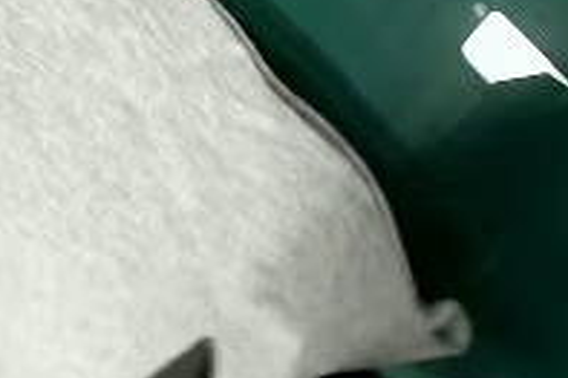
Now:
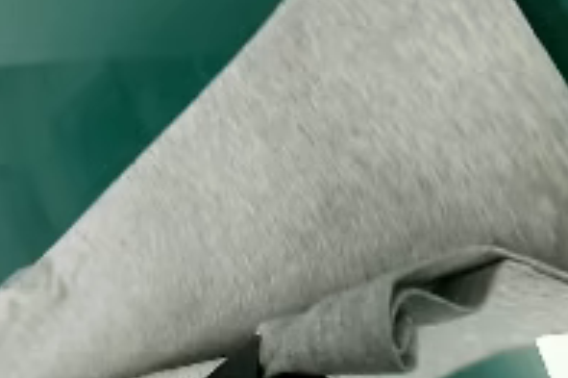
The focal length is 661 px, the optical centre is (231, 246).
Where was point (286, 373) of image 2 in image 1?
on the gripper
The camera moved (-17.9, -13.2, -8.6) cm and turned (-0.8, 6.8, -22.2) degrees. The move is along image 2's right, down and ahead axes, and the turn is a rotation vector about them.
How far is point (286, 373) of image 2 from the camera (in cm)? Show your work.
Match in image 1: it moves with the camera, so can't triangulate
Depth by eye ~ 16.4 cm
